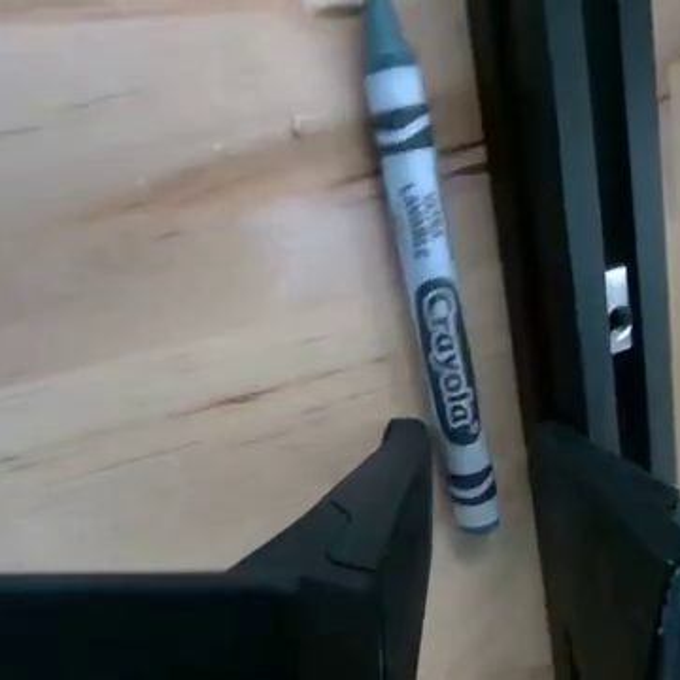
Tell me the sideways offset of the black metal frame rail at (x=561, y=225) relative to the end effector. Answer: Right 1.0 centimetres
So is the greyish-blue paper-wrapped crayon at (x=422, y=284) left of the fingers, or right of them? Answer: Left
